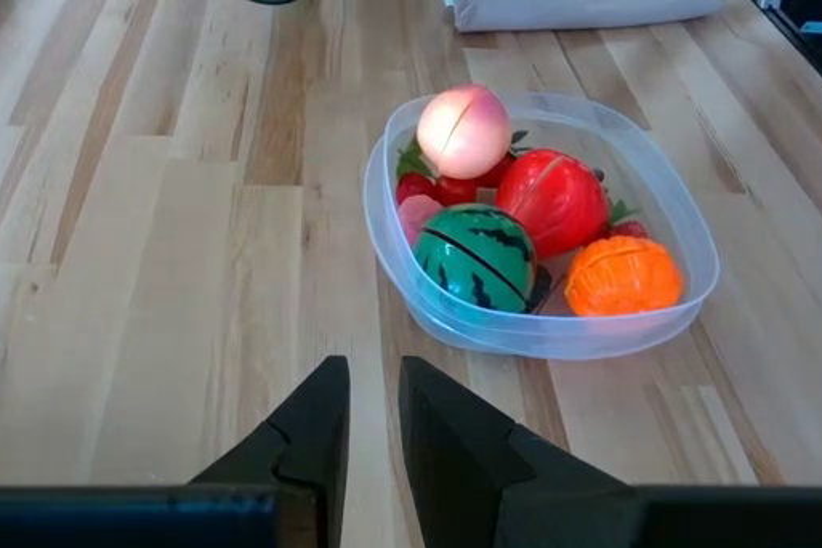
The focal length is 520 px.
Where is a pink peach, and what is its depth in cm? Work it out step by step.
Pixel: (465, 130)
Endpoints: (436, 96), (494, 165)
Size in pixels = √((494 - 436)² + (165 - 96)²) = 90 px
True size ≈ 5.1 cm
Depth = focal length × true size / size in pixels = 520 × 5.1 / 90 = 29.5 cm
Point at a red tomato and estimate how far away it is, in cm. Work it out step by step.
Pixel: (550, 194)
Endpoints: (520, 158), (588, 243)
Size in pixels = √((588 - 520)² + (243 - 158)²) = 109 px
True size ≈ 5.6 cm
Depth = focal length × true size / size in pixels = 520 × 5.6 / 109 = 26.7 cm
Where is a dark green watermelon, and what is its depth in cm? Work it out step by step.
Pixel: (476, 253)
Endpoints: (421, 235), (534, 272)
Size in pixels = √((534 - 421)² + (272 - 235)²) = 119 px
True size ≈ 5.7 cm
Depth = focal length × true size / size in pixels = 520 × 5.7 / 119 = 24.9 cm
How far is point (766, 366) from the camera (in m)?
0.278
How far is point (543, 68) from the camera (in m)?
0.426
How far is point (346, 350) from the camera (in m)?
0.270
